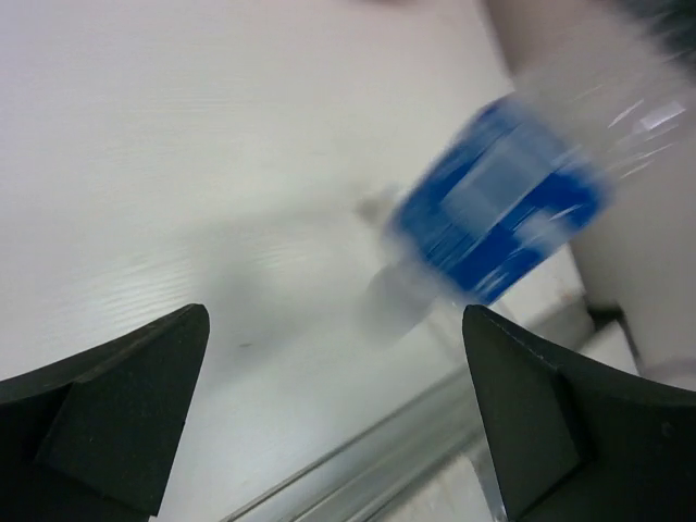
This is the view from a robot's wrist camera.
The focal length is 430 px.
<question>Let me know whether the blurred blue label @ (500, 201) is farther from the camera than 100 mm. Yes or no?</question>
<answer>Yes.</answer>
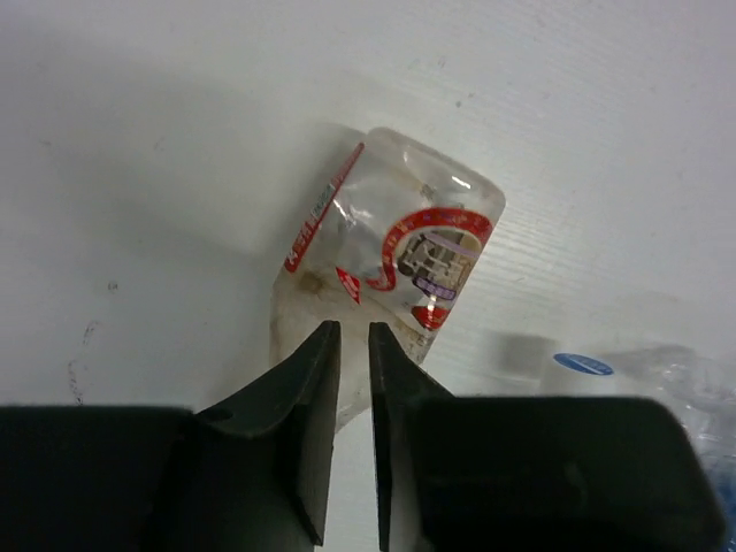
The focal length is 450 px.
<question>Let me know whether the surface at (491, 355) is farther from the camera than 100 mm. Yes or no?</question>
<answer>Yes.</answer>
